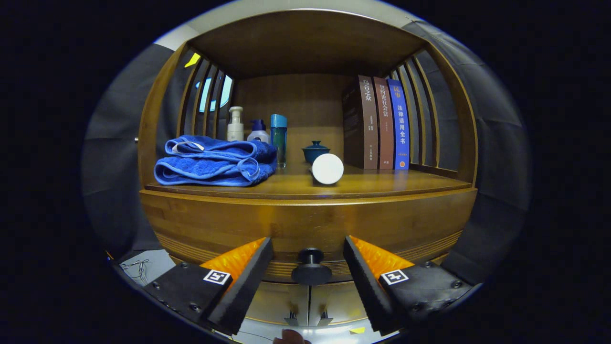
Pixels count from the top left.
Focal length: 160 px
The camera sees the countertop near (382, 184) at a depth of 19 cm.
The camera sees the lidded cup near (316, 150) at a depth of 37 cm.
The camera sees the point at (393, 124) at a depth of 31 cm.
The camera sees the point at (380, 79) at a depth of 28 cm.
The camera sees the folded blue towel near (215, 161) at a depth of 18 cm.
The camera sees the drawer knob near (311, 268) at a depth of 11 cm.
